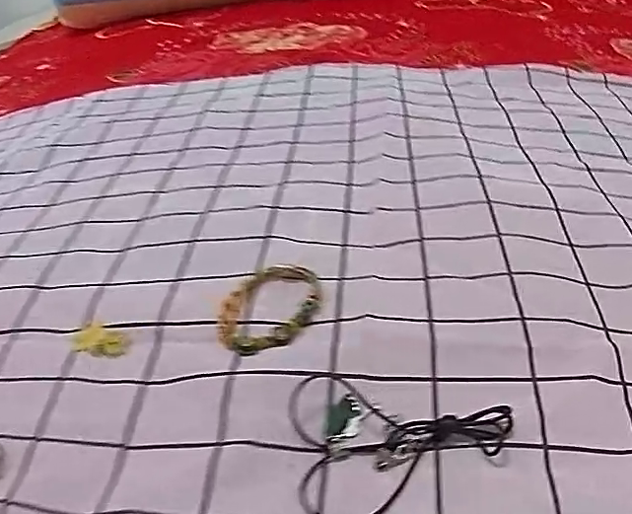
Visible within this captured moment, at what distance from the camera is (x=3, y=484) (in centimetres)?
23.8

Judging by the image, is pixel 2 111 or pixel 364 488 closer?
pixel 364 488

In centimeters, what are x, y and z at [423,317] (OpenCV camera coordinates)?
(5.4, 2.9, 30.4)

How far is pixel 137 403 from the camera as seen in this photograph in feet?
0.892

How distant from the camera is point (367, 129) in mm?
511

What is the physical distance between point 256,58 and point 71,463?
60.5cm

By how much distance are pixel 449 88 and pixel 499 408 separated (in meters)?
0.425

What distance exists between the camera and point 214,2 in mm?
1069

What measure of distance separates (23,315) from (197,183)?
0.169 meters

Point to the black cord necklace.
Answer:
(393, 441)

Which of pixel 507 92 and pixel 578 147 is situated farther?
pixel 507 92

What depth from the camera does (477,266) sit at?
337 millimetres

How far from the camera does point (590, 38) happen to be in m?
0.825

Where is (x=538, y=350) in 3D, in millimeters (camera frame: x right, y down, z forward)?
(108, 41, 278)

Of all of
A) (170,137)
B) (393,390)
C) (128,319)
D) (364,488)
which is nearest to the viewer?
(364,488)

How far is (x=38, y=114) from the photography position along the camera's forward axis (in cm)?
67.4

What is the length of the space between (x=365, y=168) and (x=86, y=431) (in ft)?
0.919

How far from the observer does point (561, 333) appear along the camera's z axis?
28.7 centimetres
